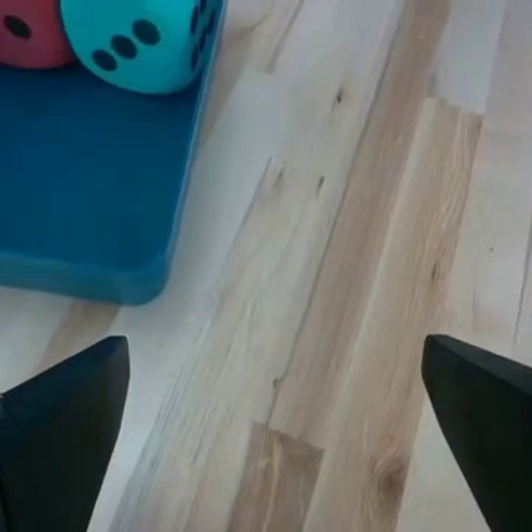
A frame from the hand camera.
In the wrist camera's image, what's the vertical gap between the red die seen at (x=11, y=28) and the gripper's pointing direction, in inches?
3.8 in up in the wrist view.

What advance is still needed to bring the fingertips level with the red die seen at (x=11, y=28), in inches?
9.3 in or so.

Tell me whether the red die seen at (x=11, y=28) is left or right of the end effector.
Left, as far as I can tell.

